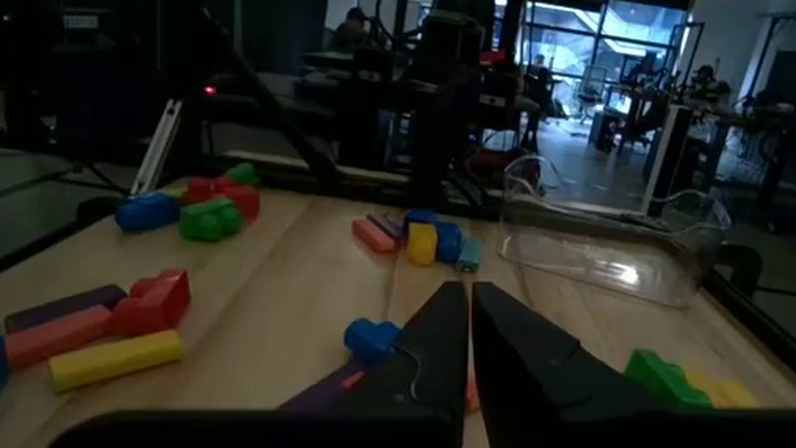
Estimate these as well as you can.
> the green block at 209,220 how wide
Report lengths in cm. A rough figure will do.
4cm
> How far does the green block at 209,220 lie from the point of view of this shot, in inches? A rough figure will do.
22in
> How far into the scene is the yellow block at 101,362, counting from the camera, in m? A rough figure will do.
0.33m
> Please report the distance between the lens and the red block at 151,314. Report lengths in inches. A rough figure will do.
14in
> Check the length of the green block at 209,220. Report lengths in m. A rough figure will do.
0.06m
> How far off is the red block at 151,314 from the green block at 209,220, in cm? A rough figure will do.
20cm
